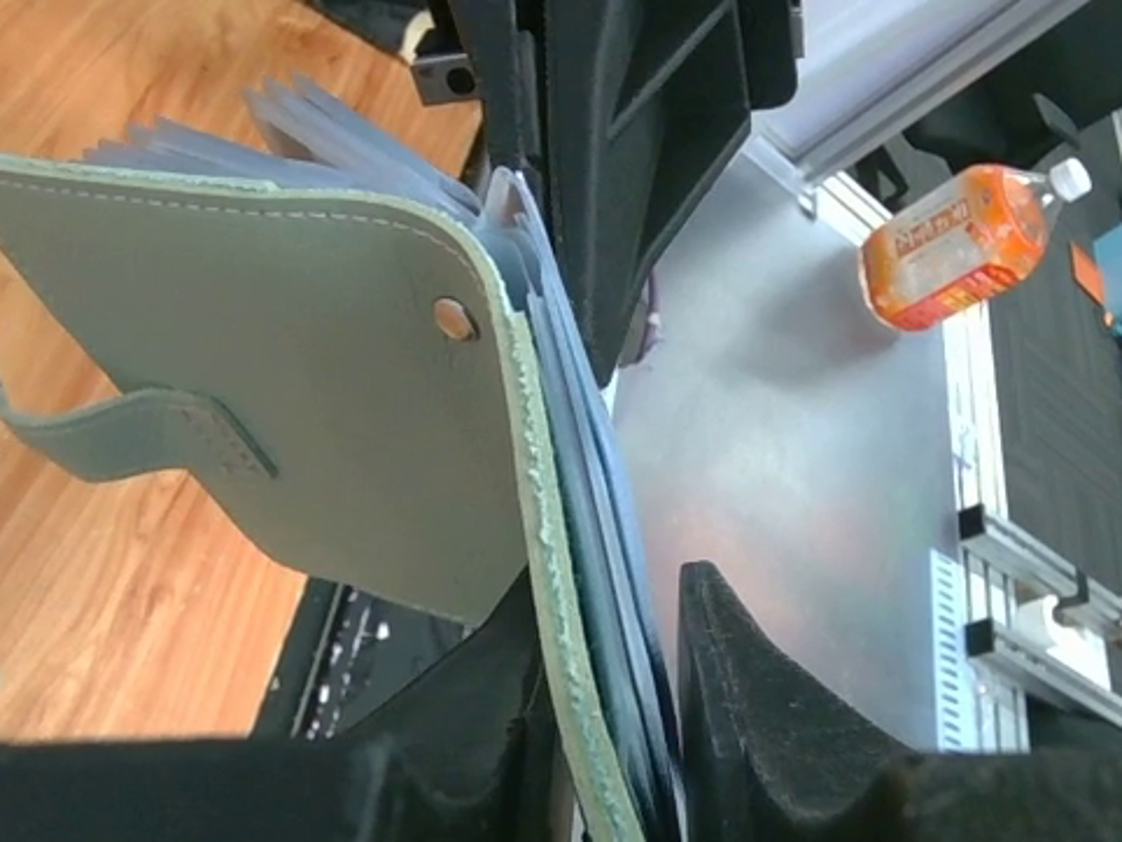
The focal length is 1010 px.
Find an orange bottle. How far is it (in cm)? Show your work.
Pixel: (952, 253)
Edges: (871, 307), (1081, 164)
Apparent span = sqrt((1081 - 871)^2 + (307 - 164)^2) = 254 px
True span: about 20.7 cm
Distance from the camera = focal length * true span / apparent span = 1010 * 20.7 / 254 = 82.3 cm
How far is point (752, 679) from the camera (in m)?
0.094
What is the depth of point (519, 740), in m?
0.079
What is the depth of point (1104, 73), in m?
2.273
